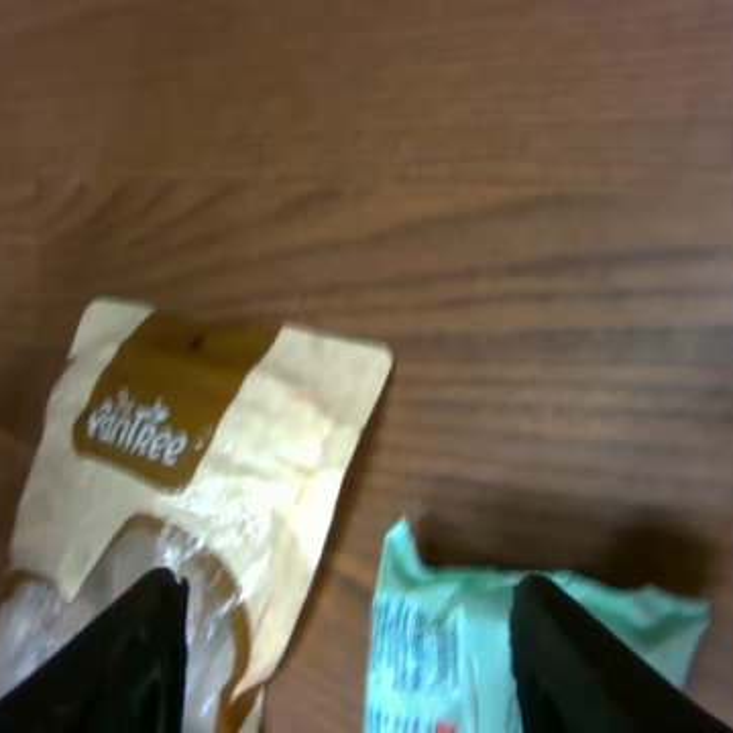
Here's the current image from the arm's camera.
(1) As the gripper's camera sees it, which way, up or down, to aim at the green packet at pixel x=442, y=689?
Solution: down
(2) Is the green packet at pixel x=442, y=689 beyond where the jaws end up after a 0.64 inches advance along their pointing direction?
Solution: Yes.
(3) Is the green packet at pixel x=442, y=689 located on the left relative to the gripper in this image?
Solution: No.
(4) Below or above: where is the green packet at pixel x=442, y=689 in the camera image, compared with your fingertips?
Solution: Below.
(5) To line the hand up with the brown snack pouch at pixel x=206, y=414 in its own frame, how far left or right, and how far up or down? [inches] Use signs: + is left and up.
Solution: (2.1, -1.3)
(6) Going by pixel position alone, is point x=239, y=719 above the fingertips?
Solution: No.
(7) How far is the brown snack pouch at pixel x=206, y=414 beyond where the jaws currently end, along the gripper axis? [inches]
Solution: 4.5
